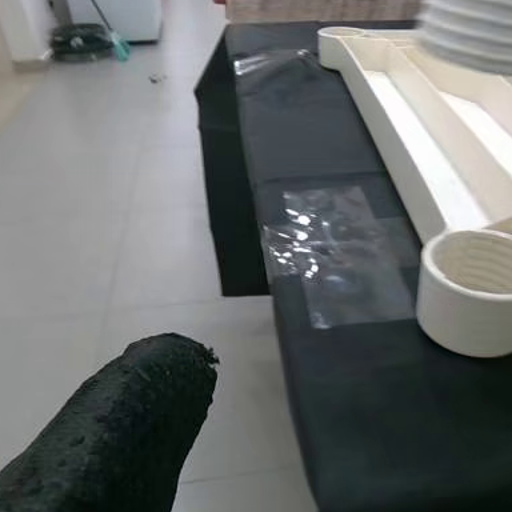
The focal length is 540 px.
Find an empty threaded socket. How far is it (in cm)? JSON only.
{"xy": [482, 264], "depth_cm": 25.9}
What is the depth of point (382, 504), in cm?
19.2
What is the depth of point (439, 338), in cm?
24.9
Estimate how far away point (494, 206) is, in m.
0.322
